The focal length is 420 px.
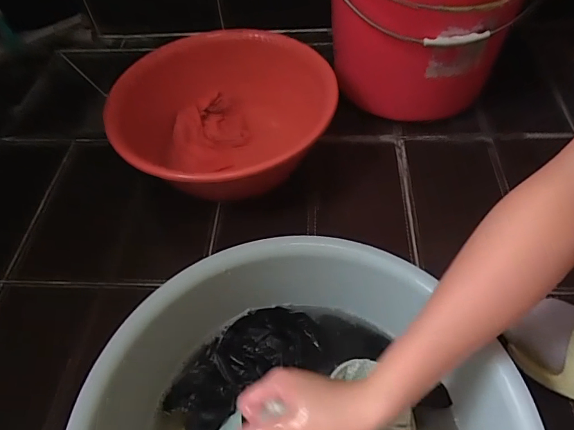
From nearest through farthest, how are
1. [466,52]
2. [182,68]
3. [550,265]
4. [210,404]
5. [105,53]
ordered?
[550,265]
[210,404]
[466,52]
[182,68]
[105,53]

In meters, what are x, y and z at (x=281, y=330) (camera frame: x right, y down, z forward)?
(-0.007, 0.136, 0.496)

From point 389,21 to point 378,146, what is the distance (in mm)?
219

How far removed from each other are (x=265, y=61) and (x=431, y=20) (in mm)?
304

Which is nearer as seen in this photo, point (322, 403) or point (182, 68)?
point (322, 403)

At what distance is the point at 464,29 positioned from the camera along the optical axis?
0.60m

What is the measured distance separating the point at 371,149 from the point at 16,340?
613 mm

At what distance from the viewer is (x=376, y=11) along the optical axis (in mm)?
590

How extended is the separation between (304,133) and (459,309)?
0.55 m

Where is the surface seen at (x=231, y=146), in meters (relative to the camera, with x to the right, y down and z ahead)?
(-0.099, -0.123, 0.752)

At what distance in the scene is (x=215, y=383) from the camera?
461 millimetres

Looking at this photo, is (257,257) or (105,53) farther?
(105,53)

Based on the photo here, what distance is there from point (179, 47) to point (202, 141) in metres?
0.16

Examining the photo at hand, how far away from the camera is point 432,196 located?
80.2 cm

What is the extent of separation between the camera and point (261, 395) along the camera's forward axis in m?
0.34

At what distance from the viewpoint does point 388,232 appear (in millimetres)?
689

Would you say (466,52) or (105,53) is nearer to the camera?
(466,52)

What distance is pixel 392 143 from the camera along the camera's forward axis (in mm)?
753

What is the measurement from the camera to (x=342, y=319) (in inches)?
20.24

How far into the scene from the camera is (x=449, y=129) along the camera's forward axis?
0.79 metres

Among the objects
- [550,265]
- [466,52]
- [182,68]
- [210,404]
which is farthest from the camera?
[182,68]

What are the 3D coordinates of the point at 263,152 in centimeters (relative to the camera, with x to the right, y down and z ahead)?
(-4.1, -11.1, 74.8)

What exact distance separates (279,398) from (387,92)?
0.53 meters
